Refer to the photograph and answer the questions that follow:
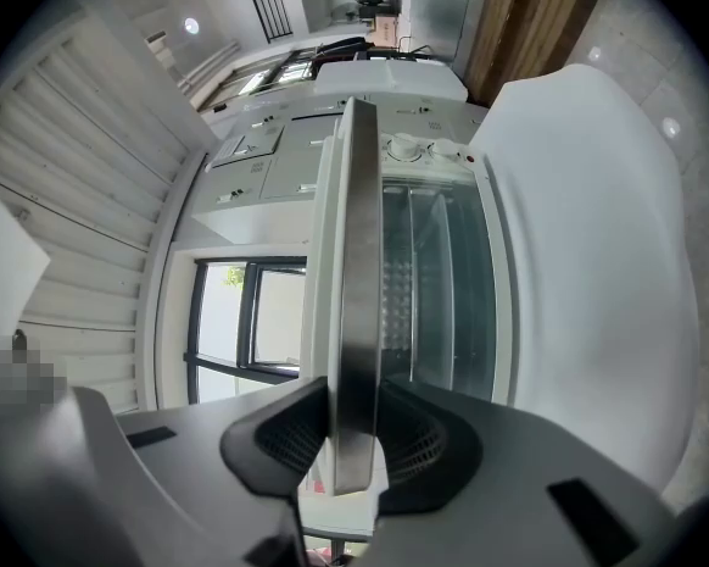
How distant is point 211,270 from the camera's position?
5.018ft

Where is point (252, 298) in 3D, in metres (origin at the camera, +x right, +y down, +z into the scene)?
(-0.832, 0.117, 1.388)

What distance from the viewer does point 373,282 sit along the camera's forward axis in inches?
3.69

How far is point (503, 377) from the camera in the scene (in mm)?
168

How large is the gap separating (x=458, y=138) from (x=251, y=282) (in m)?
1.70

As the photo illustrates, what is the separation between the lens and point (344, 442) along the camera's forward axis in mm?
78

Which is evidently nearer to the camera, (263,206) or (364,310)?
(364,310)

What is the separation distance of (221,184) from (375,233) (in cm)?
108.3

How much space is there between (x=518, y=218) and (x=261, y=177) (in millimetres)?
948

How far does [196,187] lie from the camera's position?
1400mm

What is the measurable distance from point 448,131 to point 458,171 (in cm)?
88.4

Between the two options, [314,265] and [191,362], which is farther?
[191,362]

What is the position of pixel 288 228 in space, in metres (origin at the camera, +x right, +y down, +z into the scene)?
(-0.355, -0.296, 0.935)

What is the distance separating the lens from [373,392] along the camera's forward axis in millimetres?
84

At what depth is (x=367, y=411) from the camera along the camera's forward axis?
8.2 cm

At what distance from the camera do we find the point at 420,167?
0.22 meters

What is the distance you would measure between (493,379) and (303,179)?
33.99 inches

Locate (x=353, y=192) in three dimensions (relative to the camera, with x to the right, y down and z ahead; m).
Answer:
(0.000, -0.053, 0.101)

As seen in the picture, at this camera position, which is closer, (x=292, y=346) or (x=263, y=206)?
(x=263, y=206)

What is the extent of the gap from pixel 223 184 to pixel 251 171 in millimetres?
170

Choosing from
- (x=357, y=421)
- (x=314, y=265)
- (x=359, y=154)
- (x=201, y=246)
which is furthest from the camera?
(x=201, y=246)

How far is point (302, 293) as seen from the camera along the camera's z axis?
60.54 inches

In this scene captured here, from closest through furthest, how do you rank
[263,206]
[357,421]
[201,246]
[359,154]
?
[357,421], [359,154], [263,206], [201,246]
